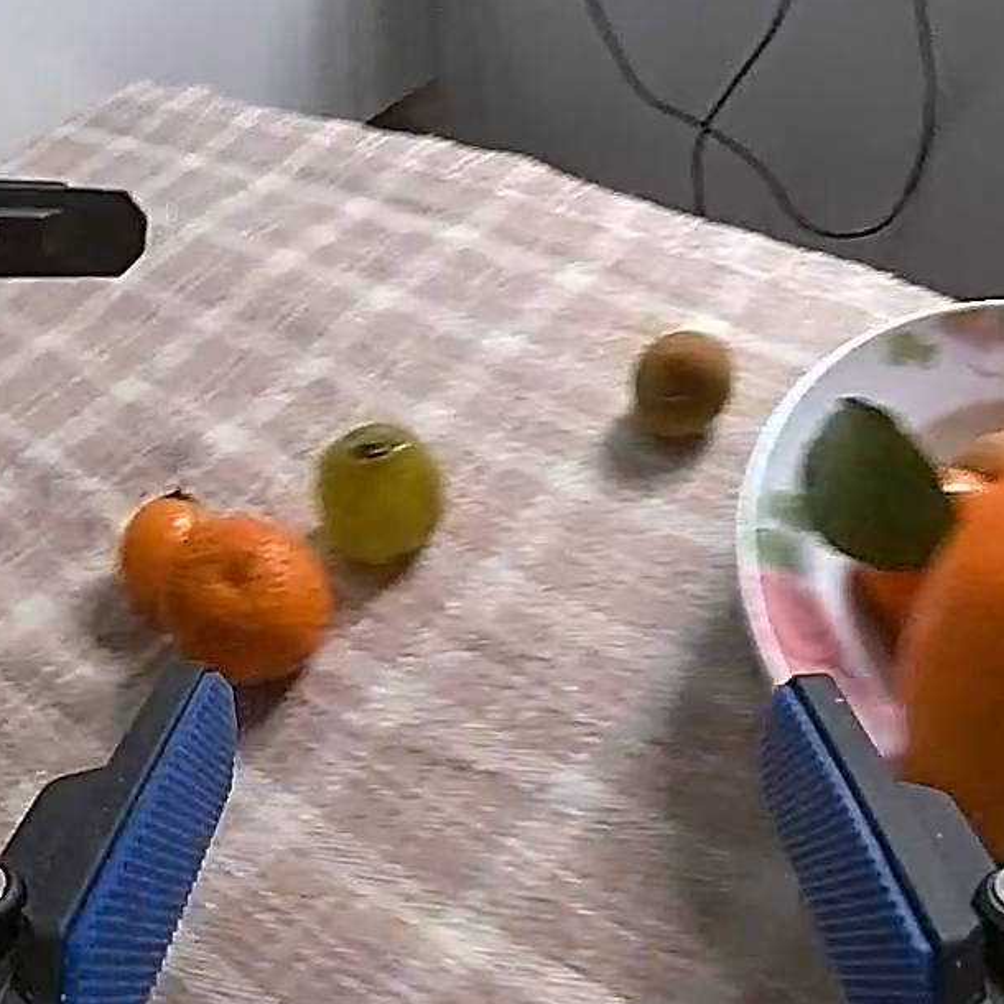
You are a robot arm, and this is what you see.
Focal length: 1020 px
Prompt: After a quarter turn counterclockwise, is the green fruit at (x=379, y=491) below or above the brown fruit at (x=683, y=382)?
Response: below

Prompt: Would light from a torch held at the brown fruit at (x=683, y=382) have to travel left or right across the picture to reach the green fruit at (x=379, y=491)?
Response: left

